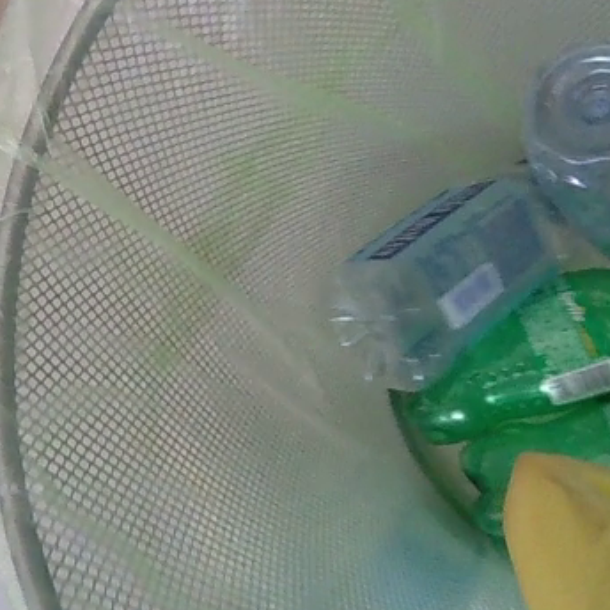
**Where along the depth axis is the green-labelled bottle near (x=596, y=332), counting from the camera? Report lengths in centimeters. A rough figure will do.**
31 cm

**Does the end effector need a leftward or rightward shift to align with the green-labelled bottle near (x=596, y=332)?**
Right

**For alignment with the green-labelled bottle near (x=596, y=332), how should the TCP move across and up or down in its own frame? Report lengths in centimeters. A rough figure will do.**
17 cm right / 10 cm down

